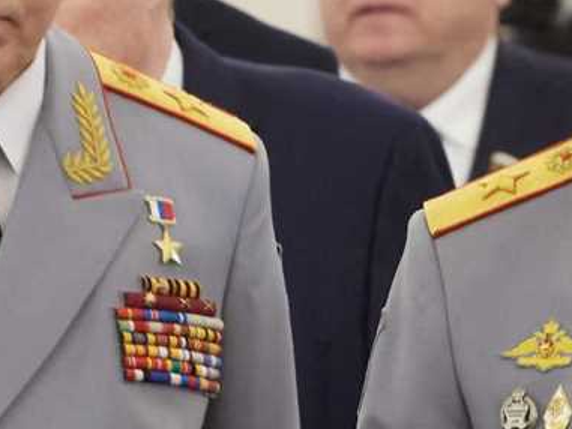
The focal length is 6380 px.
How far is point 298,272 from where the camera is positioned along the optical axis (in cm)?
738

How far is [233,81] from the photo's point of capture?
7.47 meters

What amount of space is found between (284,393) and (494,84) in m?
3.88

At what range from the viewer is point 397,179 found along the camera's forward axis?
741 centimetres

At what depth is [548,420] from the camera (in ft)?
17.3

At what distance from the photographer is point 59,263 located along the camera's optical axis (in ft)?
18.4

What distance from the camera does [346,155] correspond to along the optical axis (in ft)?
24.4

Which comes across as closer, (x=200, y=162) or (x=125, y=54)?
(x=200, y=162)

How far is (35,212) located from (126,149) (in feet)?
0.85

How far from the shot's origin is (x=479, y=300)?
17.7 ft

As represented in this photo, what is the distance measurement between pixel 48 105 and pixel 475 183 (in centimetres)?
43

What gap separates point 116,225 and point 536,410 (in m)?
0.58

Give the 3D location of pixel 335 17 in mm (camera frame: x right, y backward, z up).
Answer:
(77, -9887, 306)

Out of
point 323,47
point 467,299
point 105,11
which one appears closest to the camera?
point 467,299

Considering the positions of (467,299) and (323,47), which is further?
(323,47)

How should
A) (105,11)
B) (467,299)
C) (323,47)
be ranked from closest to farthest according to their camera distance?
1. (467,299)
2. (105,11)
3. (323,47)

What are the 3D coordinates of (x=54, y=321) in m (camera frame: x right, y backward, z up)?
(-0.20, -5.56, -0.09)

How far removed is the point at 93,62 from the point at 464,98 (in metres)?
3.82

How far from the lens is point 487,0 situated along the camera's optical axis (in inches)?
394

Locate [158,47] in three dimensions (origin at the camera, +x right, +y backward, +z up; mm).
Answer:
(-147, -7360, 193)

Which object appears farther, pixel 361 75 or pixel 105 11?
pixel 361 75

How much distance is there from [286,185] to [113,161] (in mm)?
1643

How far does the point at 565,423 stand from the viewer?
5.26 metres
